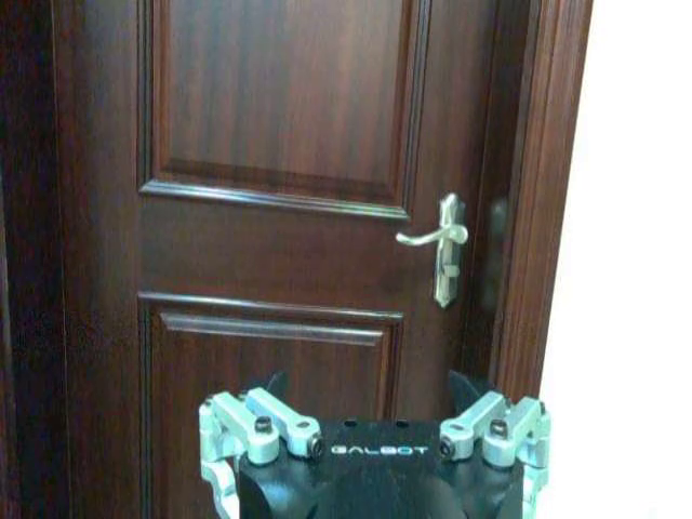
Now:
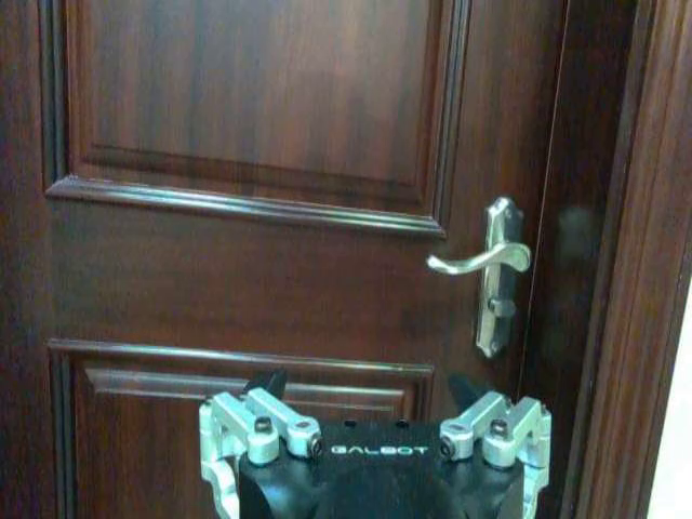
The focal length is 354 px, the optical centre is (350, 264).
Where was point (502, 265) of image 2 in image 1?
[451, 240]
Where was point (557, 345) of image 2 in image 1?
[485, 294]
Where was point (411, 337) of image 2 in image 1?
[388, 292]
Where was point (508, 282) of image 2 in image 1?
[455, 252]
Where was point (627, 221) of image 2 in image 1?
[521, 209]
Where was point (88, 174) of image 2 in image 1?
[164, 179]
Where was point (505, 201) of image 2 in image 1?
[452, 196]
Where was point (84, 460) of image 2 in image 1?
[159, 378]
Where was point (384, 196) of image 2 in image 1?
[368, 193]
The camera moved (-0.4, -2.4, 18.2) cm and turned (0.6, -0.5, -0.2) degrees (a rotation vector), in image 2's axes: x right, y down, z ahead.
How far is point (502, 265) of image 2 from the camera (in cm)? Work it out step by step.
Match in image 1: (451, 240)
Lens distortion: small
Without the rotation = (451, 240) rotated by (-0.6, 0.5, 0.2) degrees = (454, 244)
Disparity in x = 454 - 502 = -48 px
Pixels from centre = 454 - 350 = 104 px
Depth = (focal length × move right - pixels from centre × move ahead) / disparity = (354 × (-0.4) - 104 × 18.2) / (-48) = (-141.6 - 1892.8) / (-48) = -2034.4 / (-48) = 42.4 cm
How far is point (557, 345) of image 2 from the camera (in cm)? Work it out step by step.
Match in image 1: (485, 294)
Lens distortion: small, but non-square pixels can throw off triangulation
Estimated depth ≈ 38.2 cm
